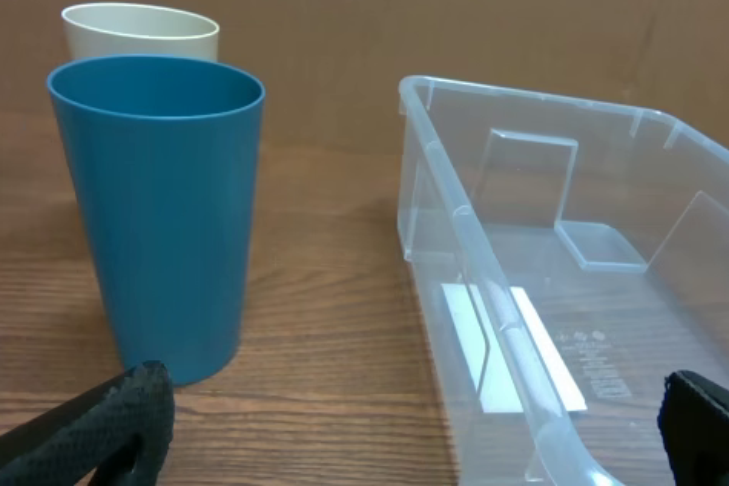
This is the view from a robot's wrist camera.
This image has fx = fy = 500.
For alignment with the blue cup at (178, 247), the direction of travel is left.
The along-axis distance from the fingertips to the blue cup at (178, 247) works out to 12.8 cm.
Aligning the TCP with the container at (588, 218) requires a shift to the right.
Along where the gripper points, the separation between its tips and the container at (588, 218) is 38.1 cm.
